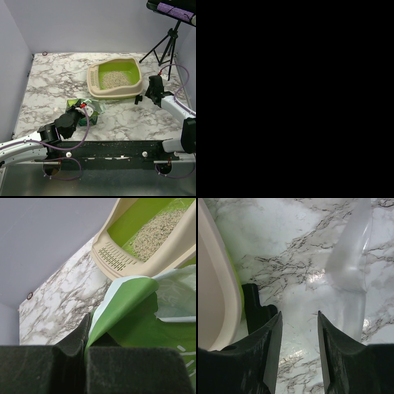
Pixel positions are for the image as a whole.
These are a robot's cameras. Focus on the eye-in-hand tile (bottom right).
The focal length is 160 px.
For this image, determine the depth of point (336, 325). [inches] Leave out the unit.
8.7
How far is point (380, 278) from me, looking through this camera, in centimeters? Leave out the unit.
21.1
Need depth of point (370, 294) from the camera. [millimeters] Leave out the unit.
214
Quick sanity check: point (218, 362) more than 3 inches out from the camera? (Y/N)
N
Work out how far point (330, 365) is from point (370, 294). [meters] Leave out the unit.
0.163
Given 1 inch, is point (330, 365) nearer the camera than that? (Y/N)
N
